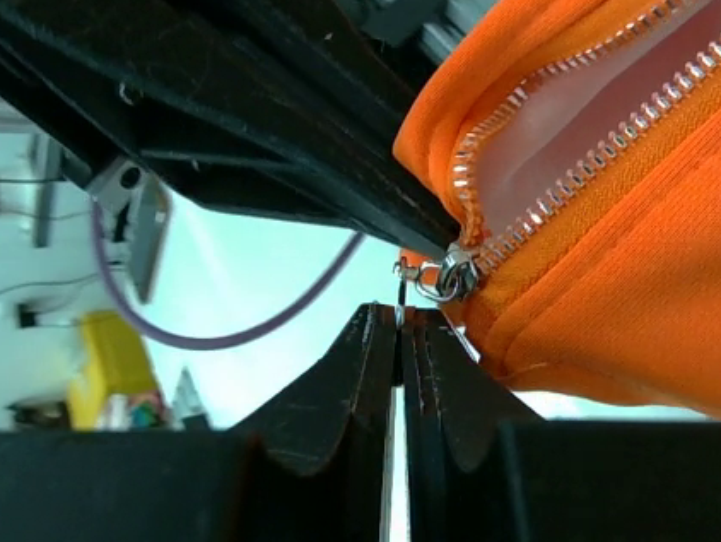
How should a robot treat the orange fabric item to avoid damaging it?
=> It should move it gently and avoid yanking, so the cloth doesn't tear or snag.
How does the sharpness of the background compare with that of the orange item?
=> The background is blurry, while the orange item is in clearer focus.
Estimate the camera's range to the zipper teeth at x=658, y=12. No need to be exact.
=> Depth: 11 centimeters.
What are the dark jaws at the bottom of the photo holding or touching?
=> They appear to be gripping the small metal pull that hangs from the zipper.
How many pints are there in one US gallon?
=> Eight pints
